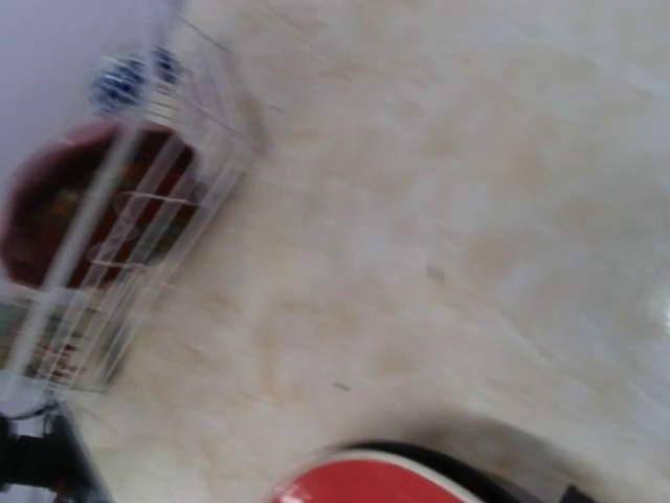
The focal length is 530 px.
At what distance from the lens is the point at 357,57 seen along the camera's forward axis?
377mm

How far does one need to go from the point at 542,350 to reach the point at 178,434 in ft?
1.044

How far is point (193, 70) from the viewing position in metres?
0.671

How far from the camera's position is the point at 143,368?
50.7cm

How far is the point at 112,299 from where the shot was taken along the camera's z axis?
58.8 cm

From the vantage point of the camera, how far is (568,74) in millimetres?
234

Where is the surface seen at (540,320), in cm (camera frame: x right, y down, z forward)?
(8.8, 2.9, 21.4)

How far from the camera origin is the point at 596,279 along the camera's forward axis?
200 mm

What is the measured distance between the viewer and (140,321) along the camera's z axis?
54.9 cm

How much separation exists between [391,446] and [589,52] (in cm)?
20.1

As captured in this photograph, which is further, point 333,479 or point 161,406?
point 161,406

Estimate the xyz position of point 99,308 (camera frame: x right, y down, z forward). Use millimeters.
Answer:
(-261, 64, 576)

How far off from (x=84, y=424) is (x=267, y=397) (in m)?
0.392

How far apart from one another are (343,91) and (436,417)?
24.0cm

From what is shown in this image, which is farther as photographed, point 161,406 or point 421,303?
point 161,406

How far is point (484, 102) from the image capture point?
27.2cm

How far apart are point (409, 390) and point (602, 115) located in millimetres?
156

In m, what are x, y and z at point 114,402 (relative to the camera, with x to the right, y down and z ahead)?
(-0.234, 0.164, 0.545)

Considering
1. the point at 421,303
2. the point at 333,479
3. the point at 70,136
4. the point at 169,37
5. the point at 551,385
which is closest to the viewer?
the point at 551,385

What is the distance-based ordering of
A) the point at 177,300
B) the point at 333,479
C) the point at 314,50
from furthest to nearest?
the point at 177,300, the point at 314,50, the point at 333,479

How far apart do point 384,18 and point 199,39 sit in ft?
1.362

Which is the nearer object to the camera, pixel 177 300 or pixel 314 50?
pixel 314 50

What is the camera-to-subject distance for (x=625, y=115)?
8.16 inches
